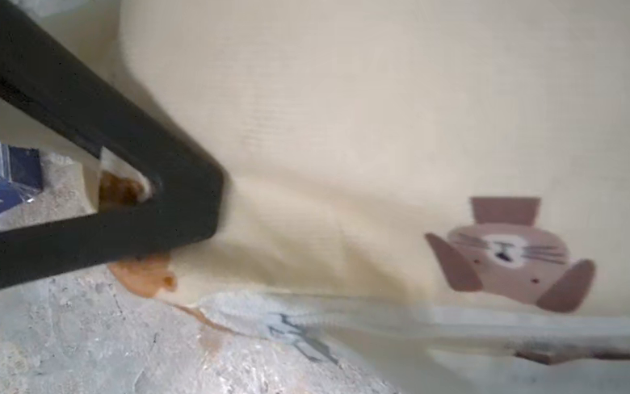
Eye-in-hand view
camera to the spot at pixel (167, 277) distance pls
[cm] 11.8
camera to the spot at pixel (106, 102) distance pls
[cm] 10.9
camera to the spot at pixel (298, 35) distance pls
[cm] 11.6
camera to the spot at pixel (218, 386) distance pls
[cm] 19.9
